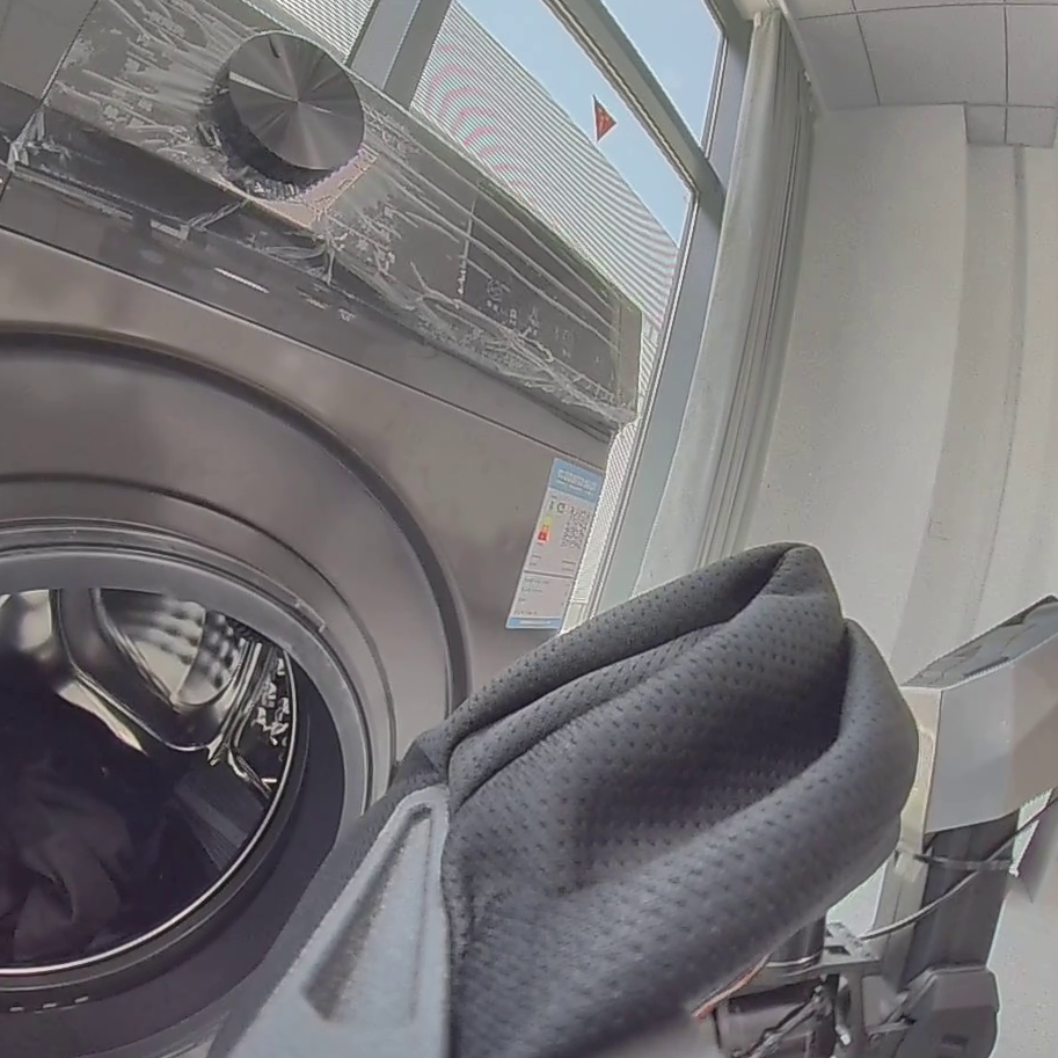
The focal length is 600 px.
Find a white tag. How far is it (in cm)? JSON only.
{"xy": [570, 494], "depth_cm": 38.0}
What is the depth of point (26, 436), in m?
0.17
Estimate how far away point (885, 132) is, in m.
2.12
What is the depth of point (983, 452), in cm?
182.3
